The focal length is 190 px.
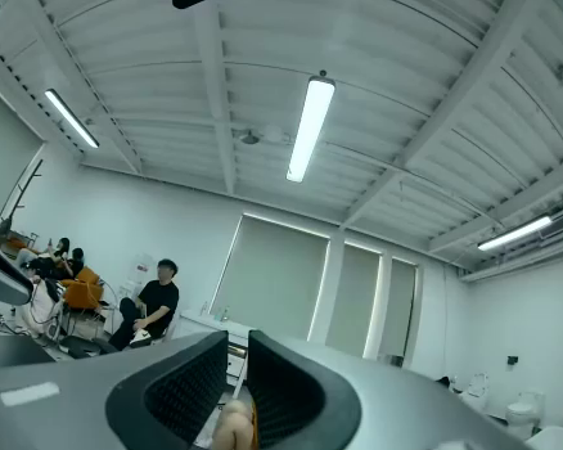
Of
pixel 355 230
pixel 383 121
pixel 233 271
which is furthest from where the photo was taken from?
pixel 355 230

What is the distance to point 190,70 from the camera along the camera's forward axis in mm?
1401

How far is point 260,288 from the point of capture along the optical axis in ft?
9.14

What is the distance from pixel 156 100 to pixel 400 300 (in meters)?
4.52

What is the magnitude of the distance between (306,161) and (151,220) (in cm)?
265.2

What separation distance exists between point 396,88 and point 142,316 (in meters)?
3.10

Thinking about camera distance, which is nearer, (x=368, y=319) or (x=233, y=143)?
(x=233, y=143)

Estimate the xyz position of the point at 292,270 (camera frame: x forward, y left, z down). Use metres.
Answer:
(2.970, -0.179, 0.699)

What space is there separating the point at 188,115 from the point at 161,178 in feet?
4.93

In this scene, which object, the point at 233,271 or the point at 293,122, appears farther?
the point at 233,271

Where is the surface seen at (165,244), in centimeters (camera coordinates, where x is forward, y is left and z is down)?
(270.1, 183.1, 30.7)

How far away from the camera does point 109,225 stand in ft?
8.53

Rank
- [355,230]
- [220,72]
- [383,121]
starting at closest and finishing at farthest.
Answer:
[220,72] < [383,121] < [355,230]

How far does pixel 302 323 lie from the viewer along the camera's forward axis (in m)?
2.69

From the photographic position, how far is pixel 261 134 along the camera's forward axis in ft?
5.56

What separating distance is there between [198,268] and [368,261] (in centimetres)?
275.7

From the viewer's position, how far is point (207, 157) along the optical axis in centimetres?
254.2

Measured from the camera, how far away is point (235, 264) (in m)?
2.87

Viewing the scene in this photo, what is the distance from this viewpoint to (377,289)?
119.48 inches

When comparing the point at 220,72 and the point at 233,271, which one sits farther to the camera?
the point at 233,271

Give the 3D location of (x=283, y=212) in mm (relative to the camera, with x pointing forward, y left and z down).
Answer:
(3299, -35, -207)

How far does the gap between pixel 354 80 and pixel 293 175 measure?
106.0 centimetres

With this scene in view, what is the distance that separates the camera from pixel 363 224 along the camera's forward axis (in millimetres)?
3071
